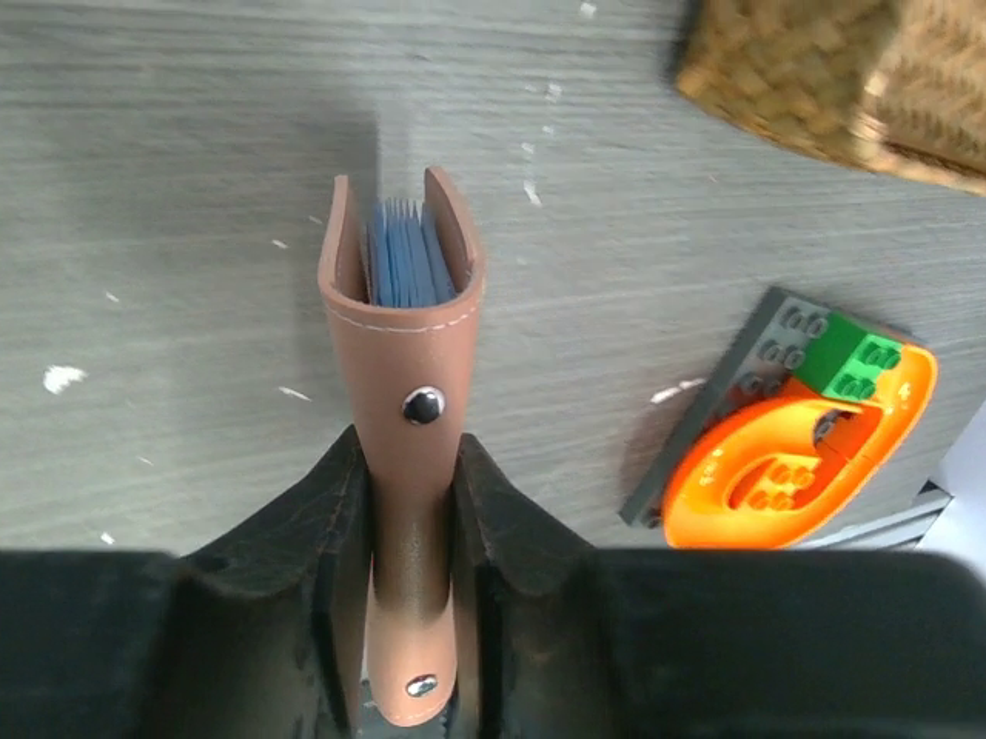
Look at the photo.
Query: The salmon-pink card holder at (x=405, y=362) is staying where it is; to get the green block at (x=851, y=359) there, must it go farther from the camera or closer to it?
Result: closer
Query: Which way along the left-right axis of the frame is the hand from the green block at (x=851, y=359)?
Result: left
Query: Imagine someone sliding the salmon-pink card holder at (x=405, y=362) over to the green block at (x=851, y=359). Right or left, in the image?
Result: right
